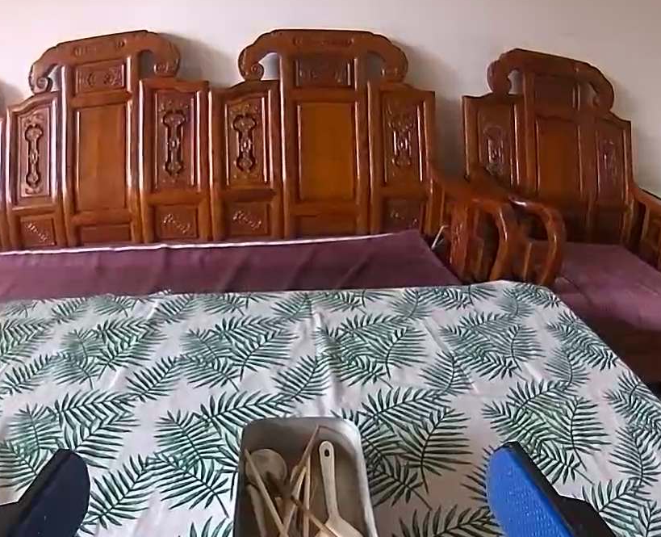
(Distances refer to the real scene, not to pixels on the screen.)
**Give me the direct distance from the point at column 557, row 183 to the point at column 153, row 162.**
I get 133 cm.

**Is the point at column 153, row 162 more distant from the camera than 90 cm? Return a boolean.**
True

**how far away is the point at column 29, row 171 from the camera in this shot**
139 cm, roughly.

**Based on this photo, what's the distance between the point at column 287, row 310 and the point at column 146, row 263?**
roughly 64 cm

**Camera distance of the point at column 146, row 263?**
The point at column 146, row 263 sits about 130 cm away.

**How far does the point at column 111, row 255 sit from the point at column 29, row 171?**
45 cm or so.

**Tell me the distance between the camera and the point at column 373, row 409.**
I'd say 61 cm.

